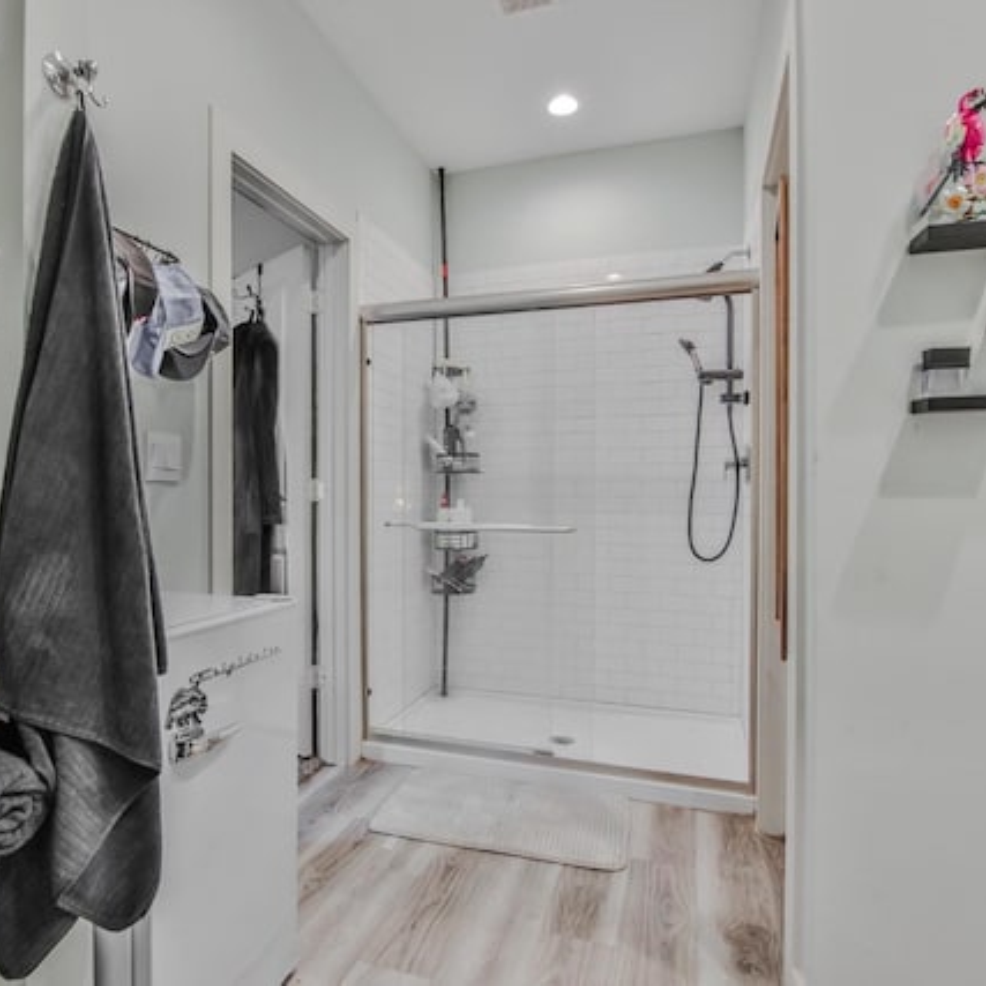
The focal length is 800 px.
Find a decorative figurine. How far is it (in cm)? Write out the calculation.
Position in the image: (961, 167)
Edge pixels: (950, 220), (975, 88)
Size in pixels = sqrt((975 - 950)^2 + (220 - 88)^2) = 134 px
Physical size: about 24.3 cm
Distance = focal length * physical size / size in pixels = 800 * 24.3 / 134 = 145.1 cm
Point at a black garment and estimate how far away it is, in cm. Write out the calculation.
Position in the image: (255, 453)
Edge pixels: (252, 594), (257, 317)
Size in pixels = sqrt((257 - 252)^2 + (594 - 317)^2) = 277 px
Physical size: about 81.0 cm
Distance = focal length * physical size / size in pixels = 800 * 81.0 / 277 = 233.9 cm
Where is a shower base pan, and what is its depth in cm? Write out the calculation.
Position in the image: (578, 742)
Edge pixels: (379, 723), (744, 765)
Size in pixels = sqrt((744 - 379)^2 + (765 - 723)^2) = 367 px
Physical size: about 136.6 cm
Distance = focal length * physical size / size in pixels = 800 * 136.6 / 367 = 297.8 cm
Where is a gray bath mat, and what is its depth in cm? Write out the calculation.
Position in the image: (509, 818)
Edge pixels: (382, 804), (626, 834)
Size in pixels = sqrt((626 - 382)^2 + (834 - 804)^2) = 246 px
Physical size: about 77.8 cm
Distance = focal length * physical size / size in pixels = 800 * 77.8 / 246 = 253.0 cm
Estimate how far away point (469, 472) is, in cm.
325.5
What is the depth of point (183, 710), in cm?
150.2
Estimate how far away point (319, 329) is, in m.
2.926
